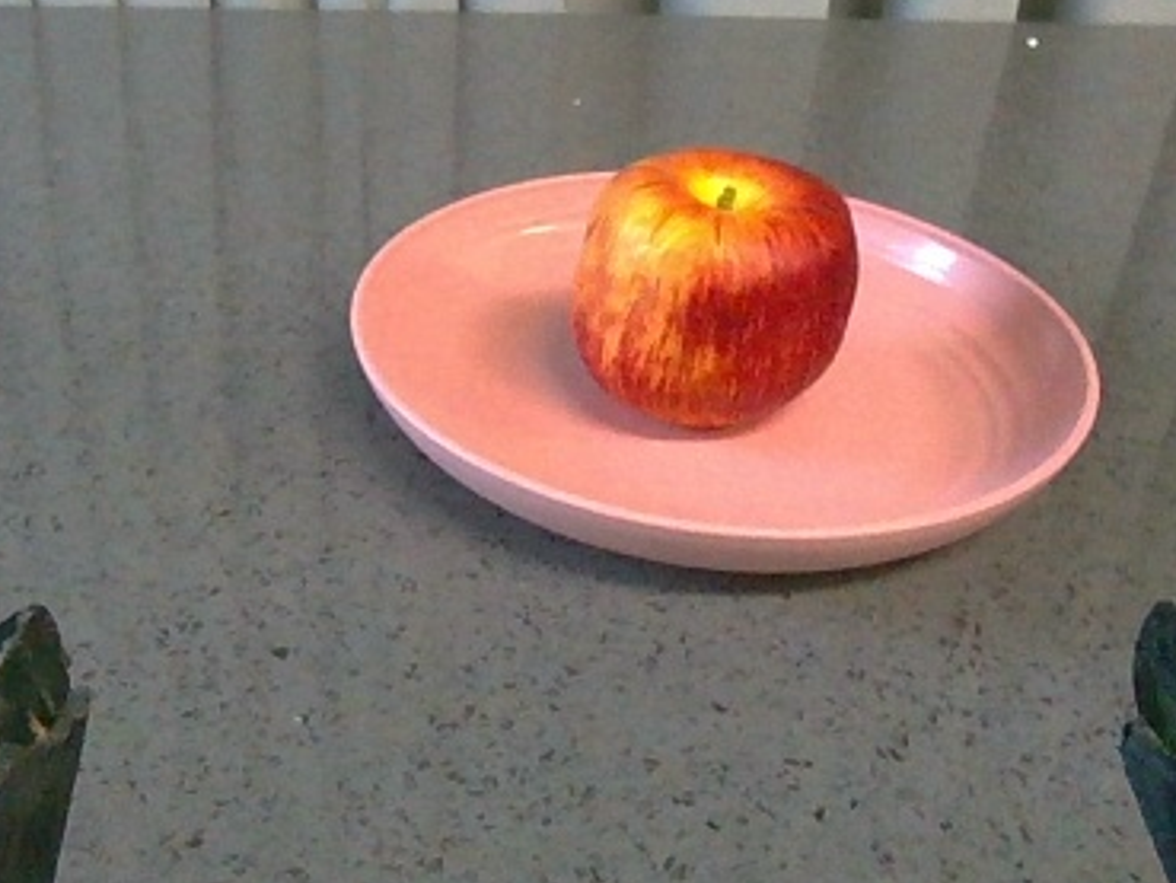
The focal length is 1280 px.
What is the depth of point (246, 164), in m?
0.518
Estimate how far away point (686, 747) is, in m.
0.242
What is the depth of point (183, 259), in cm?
43.5
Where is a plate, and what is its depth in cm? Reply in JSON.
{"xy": [957, 400], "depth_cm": 34.4}
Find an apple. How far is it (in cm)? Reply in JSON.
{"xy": [715, 282], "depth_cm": 29.4}
